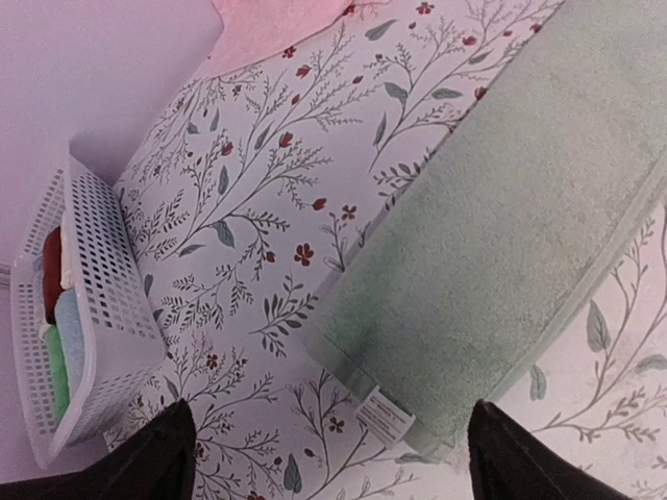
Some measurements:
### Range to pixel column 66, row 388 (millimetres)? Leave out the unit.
306

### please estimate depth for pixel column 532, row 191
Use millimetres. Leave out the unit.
189

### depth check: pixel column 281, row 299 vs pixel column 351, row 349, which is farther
pixel column 281, row 299

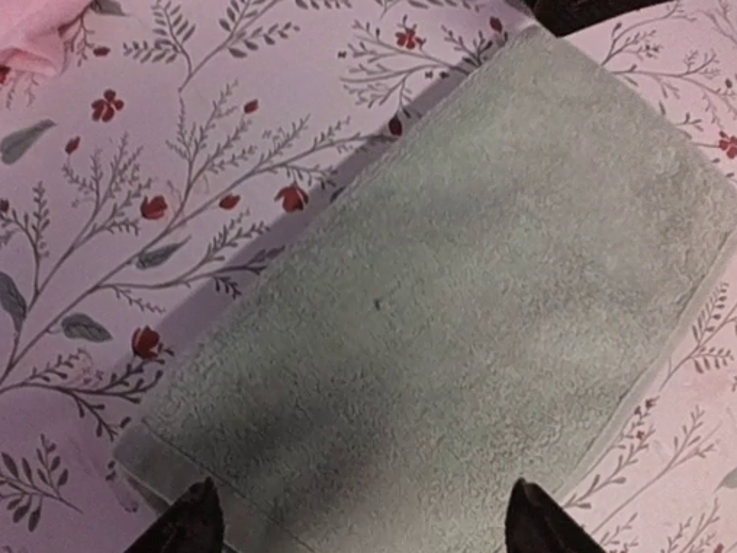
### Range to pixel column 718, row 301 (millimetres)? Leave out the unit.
187

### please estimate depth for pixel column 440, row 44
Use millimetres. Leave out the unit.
211

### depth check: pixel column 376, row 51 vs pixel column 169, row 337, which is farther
pixel column 376, row 51

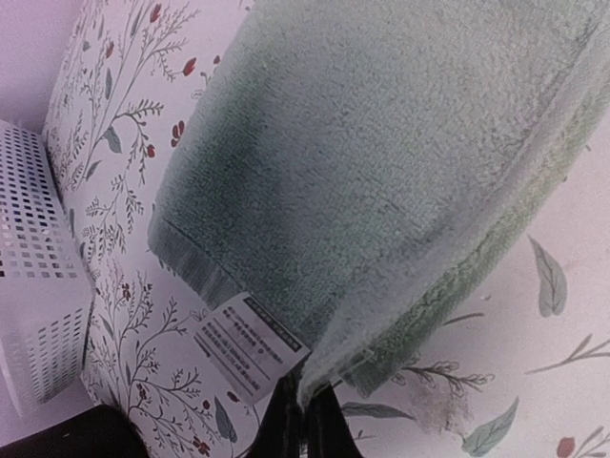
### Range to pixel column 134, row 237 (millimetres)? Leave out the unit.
199

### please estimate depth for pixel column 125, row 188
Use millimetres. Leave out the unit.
202

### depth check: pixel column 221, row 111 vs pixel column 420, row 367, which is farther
pixel column 221, row 111

